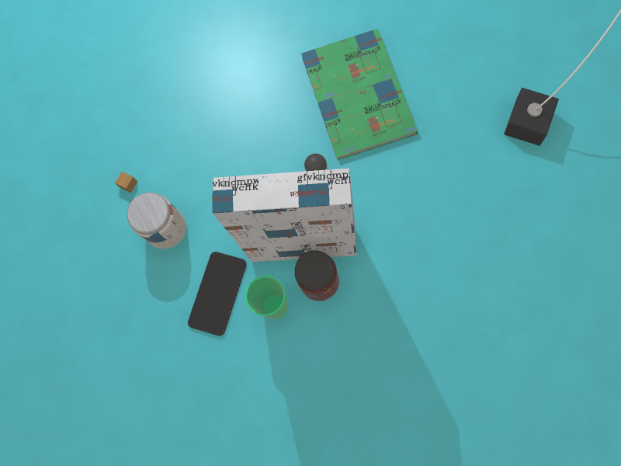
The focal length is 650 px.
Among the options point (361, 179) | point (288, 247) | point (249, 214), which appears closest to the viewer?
point (249, 214)

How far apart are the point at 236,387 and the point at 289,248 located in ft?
0.874

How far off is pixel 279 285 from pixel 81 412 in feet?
1.422

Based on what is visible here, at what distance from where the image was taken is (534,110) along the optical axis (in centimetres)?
116.9

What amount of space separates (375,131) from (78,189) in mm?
593

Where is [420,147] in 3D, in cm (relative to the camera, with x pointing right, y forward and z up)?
(21.0, 123.4, 16.4)

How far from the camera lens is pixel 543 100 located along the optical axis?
117.8 cm

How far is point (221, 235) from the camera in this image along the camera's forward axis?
1.224 meters

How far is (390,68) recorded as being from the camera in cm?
126.6

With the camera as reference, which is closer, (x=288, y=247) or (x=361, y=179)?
(x=288, y=247)

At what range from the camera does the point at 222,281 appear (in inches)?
46.90

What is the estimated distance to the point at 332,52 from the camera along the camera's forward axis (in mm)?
1288

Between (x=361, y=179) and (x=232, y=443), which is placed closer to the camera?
(x=232, y=443)

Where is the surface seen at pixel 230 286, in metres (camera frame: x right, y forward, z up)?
(-0.146, 1.187, -0.099)

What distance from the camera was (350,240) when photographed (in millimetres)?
1080

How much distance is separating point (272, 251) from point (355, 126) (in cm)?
30.3

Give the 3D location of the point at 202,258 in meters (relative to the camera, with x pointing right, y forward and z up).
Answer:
(-0.202, 1.215, -0.047)

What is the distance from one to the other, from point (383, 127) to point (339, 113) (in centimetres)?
8.9

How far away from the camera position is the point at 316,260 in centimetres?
108.0

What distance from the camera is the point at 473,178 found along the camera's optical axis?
1.207m

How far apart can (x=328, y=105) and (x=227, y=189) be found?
1.379ft

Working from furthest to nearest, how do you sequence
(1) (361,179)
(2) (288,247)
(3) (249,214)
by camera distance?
1. (1) (361,179)
2. (2) (288,247)
3. (3) (249,214)

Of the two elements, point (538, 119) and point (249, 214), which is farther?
point (538, 119)
